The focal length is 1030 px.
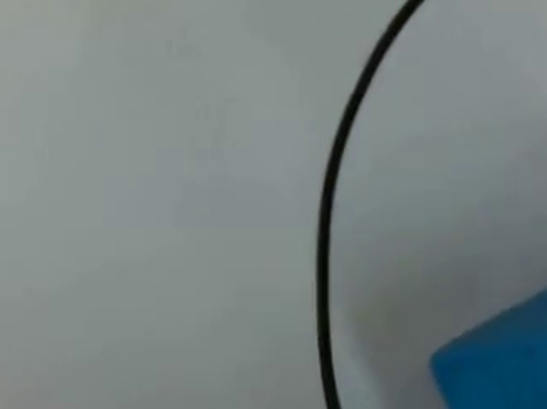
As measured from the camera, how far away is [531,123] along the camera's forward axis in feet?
0.566

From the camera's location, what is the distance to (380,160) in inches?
6.22

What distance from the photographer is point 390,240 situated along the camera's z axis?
15.5 cm

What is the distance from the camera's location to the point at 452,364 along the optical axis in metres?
0.143

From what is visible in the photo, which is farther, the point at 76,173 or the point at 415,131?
the point at 415,131

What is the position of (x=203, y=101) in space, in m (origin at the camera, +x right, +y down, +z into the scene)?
(-0.010, -0.015, 0.148)

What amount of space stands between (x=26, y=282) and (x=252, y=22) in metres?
0.053

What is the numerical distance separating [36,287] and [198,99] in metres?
0.036

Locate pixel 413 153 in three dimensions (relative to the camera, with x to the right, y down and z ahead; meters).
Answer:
(0.022, -0.008, 0.161)

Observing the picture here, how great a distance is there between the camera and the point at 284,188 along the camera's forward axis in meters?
0.150

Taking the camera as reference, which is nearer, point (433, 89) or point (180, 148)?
point (180, 148)

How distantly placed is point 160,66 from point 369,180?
0.036m

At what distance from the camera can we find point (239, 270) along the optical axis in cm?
14.3

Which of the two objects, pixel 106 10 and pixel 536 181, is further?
pixel 536 181

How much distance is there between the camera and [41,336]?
129 millimetres

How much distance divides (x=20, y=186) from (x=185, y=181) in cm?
2.3

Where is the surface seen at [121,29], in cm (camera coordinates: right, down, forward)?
(-2.1, -2.4, 14.6)

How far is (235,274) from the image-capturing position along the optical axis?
0.143 m

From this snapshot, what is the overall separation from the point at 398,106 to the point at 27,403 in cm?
7.3

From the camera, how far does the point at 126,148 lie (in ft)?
0.463

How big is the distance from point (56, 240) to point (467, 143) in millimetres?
69
